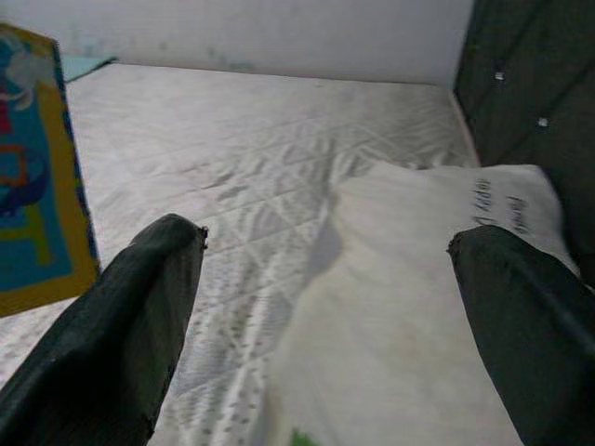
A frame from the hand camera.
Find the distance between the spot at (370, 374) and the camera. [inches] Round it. roughly 12 inches
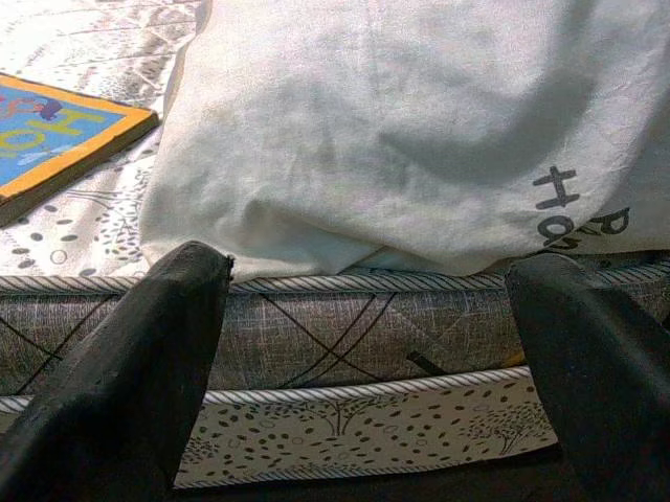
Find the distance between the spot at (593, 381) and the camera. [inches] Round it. roughly 3 inches
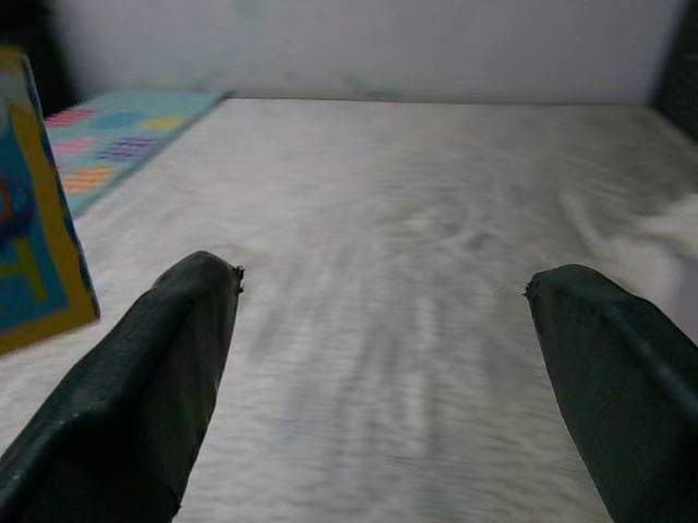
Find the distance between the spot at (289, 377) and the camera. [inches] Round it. roughly 21 inches
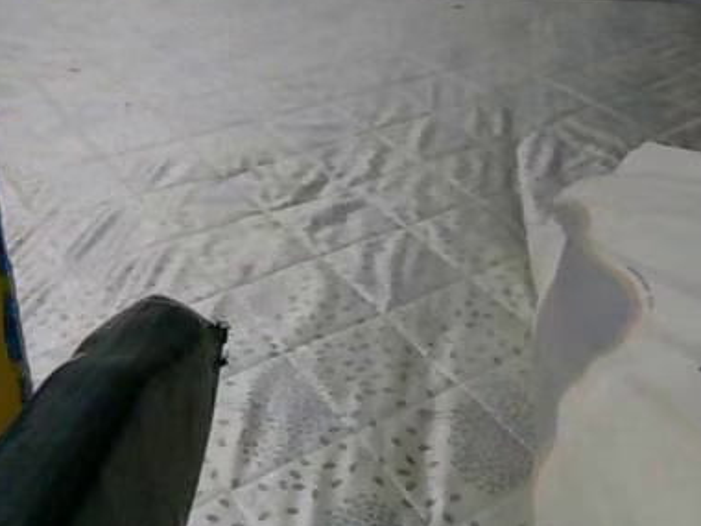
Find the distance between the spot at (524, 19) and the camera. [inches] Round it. roughly 47 inches
